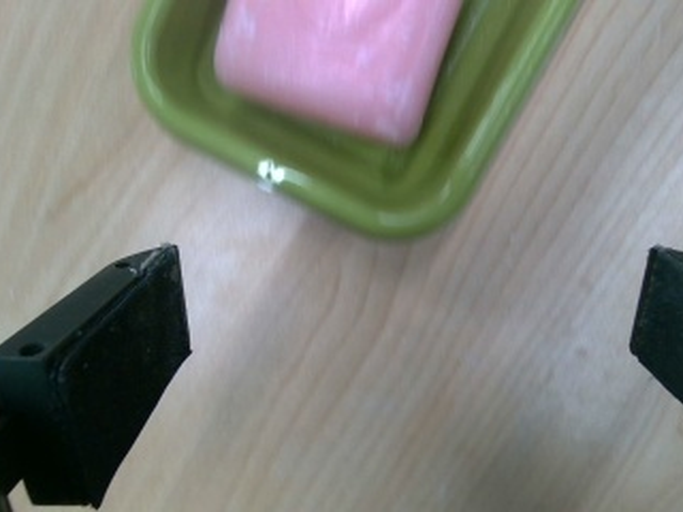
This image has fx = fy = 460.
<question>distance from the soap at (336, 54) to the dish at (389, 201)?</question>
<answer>3.7 centimeters</answer>
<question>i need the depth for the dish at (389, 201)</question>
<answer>11.7 centimeters</answer>
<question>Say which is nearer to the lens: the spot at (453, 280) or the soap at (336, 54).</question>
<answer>the soap at (336, 54)</answer>
